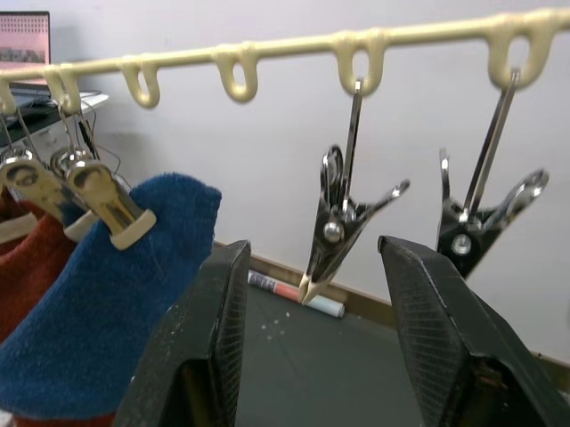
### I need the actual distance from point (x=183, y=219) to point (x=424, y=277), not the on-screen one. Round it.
13 cm

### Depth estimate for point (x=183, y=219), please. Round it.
18 cm

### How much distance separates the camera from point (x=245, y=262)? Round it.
9 cm

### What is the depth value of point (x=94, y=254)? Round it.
16 cm

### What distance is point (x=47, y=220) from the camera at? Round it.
17 cm

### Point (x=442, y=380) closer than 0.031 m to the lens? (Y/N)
N

